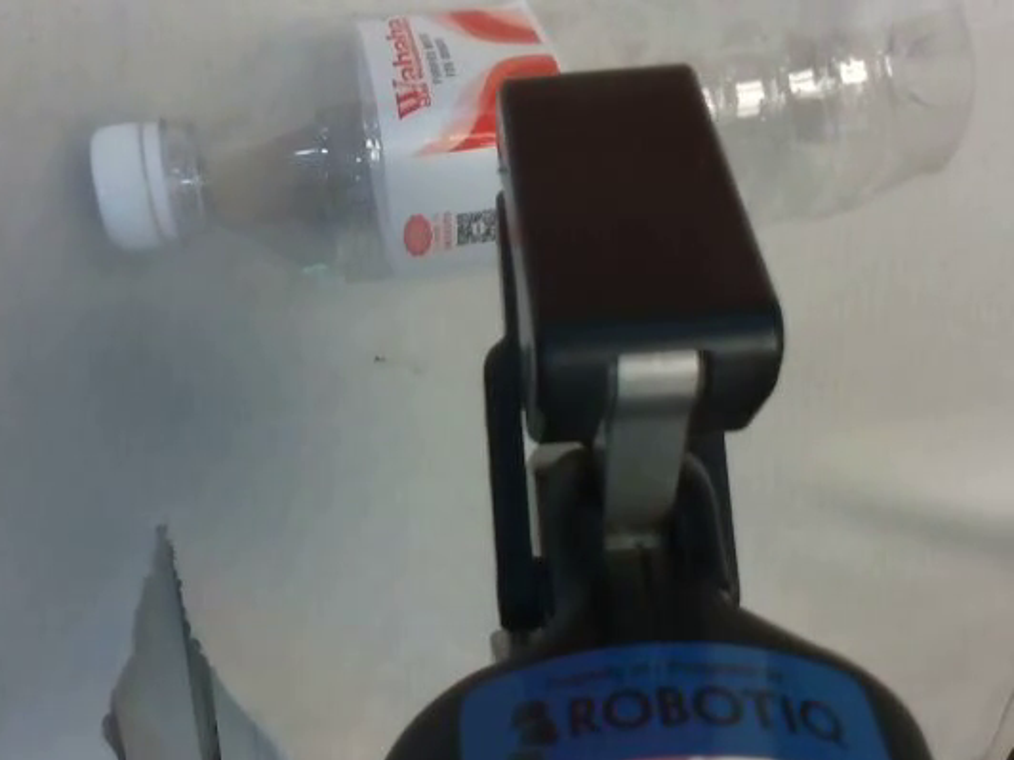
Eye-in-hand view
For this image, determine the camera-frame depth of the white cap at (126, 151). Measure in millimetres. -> 297 mm
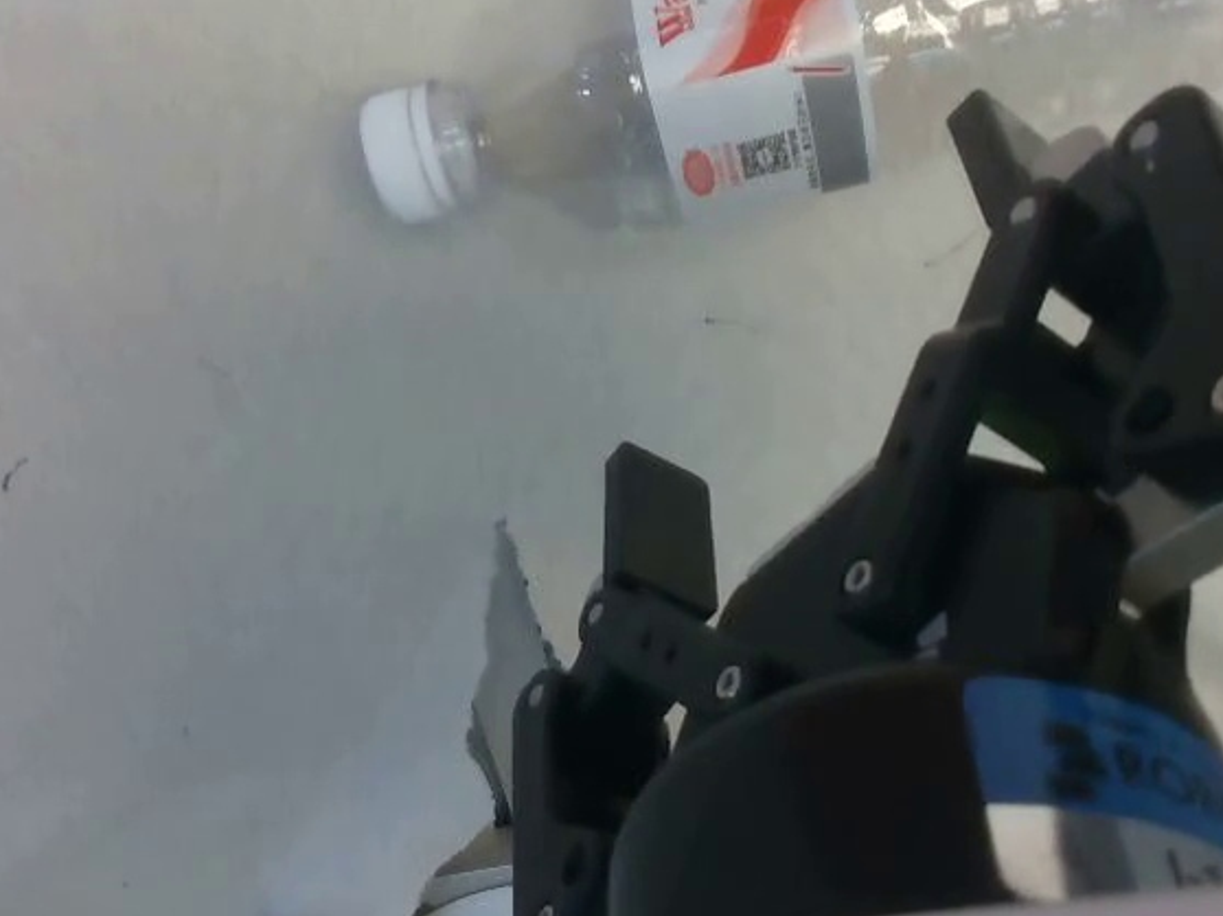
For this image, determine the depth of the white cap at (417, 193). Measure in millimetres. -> 332 mm
